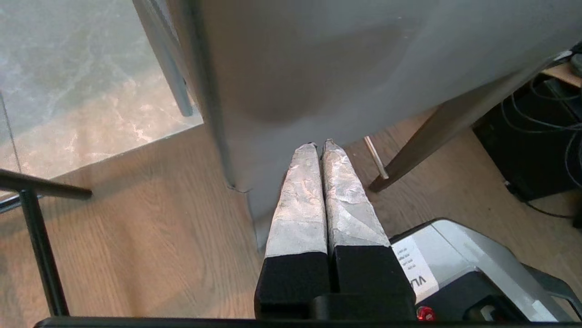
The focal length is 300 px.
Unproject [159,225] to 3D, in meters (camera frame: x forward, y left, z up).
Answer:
(0.728, 0.328, -0.142)

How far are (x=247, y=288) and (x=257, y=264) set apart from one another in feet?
0.19

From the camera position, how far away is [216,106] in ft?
0.35

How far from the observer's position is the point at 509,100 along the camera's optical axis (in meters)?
0.76

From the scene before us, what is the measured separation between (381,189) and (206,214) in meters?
0.46

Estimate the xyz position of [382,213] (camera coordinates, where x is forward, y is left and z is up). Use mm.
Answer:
(798, -243, -123)

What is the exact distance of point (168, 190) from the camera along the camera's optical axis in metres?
0.76

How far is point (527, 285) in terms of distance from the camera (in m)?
0.50

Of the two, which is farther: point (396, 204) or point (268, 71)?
point (396, 204)

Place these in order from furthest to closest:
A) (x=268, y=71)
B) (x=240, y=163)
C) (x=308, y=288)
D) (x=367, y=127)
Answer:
(x=367, y=127) → (x=240, y=163) → (x=268, y=71) → (x=308, y=288)

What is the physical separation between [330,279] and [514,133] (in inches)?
35.84

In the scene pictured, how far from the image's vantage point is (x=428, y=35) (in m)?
0.13

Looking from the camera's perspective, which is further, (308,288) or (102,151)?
(102,151)

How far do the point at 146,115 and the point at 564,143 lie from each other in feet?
3.41

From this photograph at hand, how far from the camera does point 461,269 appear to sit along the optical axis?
502 mm

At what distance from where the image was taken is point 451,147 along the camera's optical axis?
901 millimetres

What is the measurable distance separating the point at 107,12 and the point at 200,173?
2.012 ft

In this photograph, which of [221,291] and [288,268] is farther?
[221,291]

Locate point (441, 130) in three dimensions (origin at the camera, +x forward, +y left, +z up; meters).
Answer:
(0.463, -0.235, 0.057)

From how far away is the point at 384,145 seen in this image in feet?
2.92

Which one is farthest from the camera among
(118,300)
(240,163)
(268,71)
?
(118,300)

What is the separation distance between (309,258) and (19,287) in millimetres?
849

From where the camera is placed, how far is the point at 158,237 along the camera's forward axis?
718 mm
